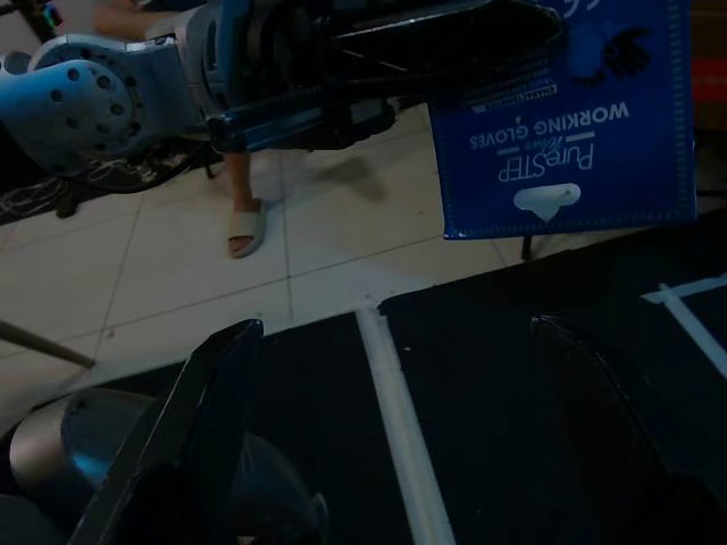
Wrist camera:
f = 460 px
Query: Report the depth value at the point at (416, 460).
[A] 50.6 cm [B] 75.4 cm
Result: B
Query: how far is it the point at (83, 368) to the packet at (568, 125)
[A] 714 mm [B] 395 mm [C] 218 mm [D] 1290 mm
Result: D
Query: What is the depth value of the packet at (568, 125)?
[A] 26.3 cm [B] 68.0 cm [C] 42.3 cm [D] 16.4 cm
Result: D
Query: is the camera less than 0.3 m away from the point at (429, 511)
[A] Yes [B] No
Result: B
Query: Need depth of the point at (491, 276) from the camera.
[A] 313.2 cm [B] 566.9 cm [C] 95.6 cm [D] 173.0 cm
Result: C
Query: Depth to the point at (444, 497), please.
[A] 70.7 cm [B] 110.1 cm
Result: A
